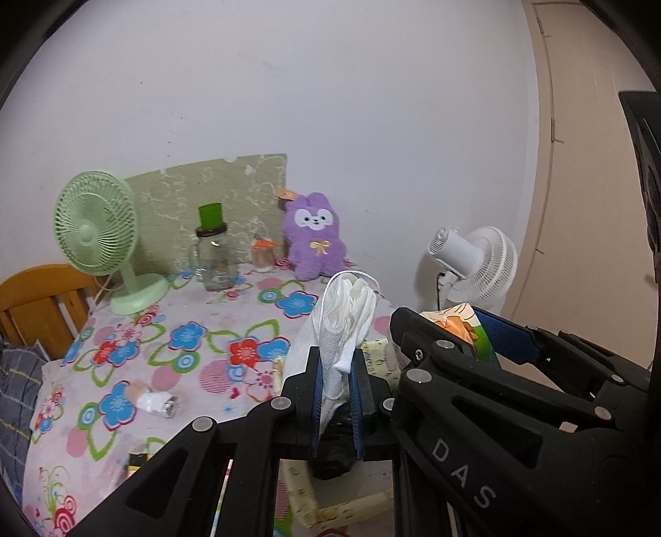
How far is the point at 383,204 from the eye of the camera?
0.702 metres

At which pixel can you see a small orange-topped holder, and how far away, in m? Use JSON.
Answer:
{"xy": [263, 256], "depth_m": 0.585}

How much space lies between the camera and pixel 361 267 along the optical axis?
2.568 feet

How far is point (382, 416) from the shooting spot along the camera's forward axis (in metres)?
0.071

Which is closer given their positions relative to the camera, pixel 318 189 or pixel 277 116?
pixel 277 116

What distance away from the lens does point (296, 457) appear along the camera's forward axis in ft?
0.214

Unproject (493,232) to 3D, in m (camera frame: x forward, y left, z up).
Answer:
(0.647, -0.482, 0.169)

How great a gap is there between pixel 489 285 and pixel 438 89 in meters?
0.612

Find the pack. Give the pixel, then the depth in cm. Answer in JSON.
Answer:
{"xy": [466, 326], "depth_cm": 12.3}

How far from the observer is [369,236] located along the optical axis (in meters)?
0.738

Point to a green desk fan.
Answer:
(99, 236)

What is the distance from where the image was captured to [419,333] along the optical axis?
0.106 meters

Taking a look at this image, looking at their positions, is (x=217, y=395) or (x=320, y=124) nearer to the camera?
(x=217, y=395)

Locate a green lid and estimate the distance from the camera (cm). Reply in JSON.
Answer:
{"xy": [211, 216], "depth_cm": 46.0}

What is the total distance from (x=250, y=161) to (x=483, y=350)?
24.16 inches

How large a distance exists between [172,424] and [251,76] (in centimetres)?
70.4

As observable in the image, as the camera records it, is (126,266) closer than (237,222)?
Yes

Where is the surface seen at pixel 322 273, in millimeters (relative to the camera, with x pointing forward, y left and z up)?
(580, 24, 34)

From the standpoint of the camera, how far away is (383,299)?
50.8 cm

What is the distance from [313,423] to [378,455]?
0.023 meters

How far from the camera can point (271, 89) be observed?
1.512 ft

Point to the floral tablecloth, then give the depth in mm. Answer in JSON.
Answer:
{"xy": [186, 342], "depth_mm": 375}

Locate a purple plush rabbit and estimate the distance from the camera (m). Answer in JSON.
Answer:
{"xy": [315, 236], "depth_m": 0.558}
